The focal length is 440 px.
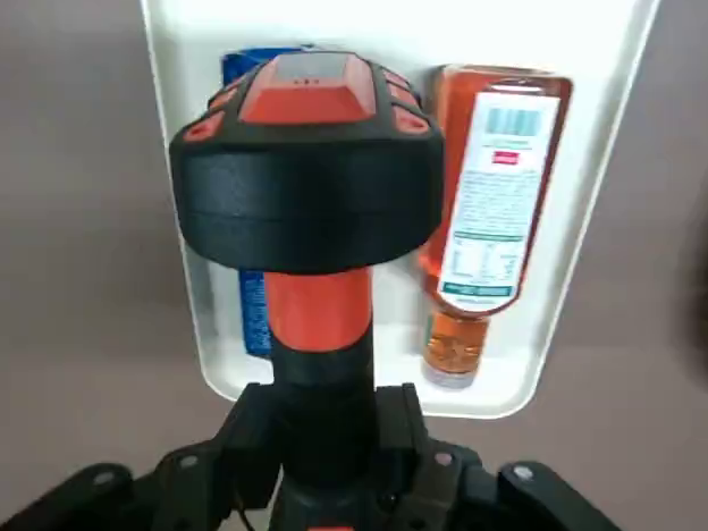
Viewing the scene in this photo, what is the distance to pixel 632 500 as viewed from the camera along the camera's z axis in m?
0.420

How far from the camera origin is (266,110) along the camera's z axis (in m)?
0.090

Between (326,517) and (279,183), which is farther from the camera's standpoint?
(326,517)

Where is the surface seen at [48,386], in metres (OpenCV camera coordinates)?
(-0.268, 0.106, 0.384)

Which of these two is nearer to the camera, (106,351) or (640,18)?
(640,18)

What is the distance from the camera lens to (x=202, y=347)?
34.4cm

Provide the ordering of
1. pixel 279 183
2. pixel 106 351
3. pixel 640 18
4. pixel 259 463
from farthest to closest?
pixel 106 351 → pixel 640 18 → pixel 259 463 → pixel 279 183

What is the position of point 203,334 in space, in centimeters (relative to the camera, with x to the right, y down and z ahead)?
(-11.6, 5.3, 34.1)

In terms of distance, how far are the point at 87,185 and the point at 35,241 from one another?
0.067m

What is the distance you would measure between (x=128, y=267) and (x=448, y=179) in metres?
0.238

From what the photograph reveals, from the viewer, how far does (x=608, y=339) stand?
331 millimetres

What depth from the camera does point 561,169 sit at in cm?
27.0

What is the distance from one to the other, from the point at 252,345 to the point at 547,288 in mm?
207

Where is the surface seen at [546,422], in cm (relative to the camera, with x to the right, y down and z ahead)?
(16.7, 13.6, 37.6)

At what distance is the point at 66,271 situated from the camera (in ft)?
1.069

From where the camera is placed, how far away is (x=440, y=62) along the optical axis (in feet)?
0.806

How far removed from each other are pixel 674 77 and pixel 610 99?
35mm

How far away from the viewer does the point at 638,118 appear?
0.836 feet

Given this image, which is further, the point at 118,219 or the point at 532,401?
the point at 532,401

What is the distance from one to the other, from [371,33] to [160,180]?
162 millimetres

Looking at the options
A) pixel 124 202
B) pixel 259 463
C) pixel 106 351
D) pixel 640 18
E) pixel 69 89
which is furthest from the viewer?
pixel 106 351

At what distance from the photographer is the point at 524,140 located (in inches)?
8.08

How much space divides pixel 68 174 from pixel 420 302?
255 mm
